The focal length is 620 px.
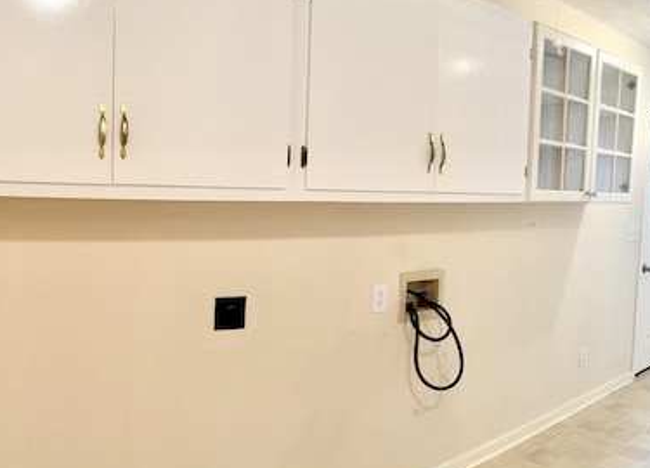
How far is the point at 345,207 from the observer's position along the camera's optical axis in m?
2.60

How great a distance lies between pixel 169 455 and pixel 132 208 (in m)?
0.90

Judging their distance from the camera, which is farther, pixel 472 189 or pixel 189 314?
pixel 472 189

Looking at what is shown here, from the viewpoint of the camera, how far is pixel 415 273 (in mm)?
2897

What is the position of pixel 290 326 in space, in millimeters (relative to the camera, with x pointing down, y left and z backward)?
(373, 138, -2459)

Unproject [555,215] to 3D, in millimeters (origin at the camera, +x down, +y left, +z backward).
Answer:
(-106, -1418, -3835)

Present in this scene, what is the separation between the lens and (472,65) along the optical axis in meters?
2.71

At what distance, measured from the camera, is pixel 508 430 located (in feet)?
11.6

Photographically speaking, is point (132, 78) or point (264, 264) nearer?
point (132, 78)

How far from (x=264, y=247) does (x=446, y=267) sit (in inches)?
42.5

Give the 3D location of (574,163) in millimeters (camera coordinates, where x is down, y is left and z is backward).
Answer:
(-387, -1399, -3518)

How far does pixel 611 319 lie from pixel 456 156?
2.64 meters

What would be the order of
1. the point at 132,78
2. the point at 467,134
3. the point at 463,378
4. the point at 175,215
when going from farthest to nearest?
the point at 463,378, the point at 467,134, the point at 175,215, the point at 132,78

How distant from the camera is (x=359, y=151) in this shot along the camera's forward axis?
228 centimetres

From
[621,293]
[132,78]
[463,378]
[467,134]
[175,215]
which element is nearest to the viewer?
[132,78]

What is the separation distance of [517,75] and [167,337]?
77.7 inches

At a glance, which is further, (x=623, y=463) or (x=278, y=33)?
(x=623, y=463)

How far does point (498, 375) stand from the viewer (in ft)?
11.3

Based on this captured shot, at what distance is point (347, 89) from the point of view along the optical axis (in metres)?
2.24

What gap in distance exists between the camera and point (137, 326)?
215cm

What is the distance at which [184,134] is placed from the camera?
1.90m

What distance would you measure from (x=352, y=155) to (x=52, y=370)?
4.15 feet

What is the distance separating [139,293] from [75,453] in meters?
0.59
